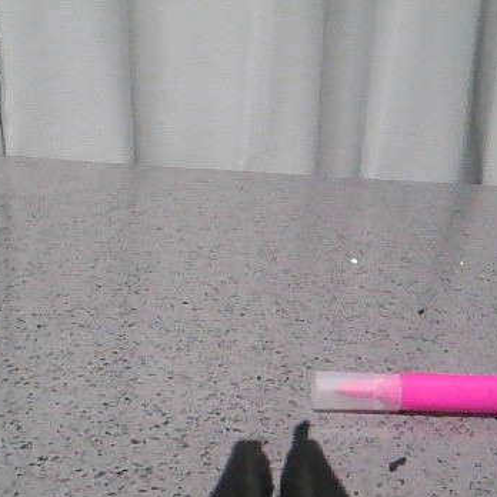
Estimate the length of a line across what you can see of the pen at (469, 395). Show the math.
True size ≈ 1.6 cm
Endpoints: (469, 414), (470, 374)
Size in pixels = √((470 - 469)² + (414 - 374)²) = 40 px
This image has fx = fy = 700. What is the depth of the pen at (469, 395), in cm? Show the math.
Depth = focal length × true size / size in pixels = 700 × 1.6 / 40 = 28.0 cm
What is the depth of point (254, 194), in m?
0.558
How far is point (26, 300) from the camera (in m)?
0.356
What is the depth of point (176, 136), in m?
0.627
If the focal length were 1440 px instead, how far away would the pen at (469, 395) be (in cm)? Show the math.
Depth = focal length × true size / size in pixels = 1440 × 1.6 / 40 = 57.6 cm
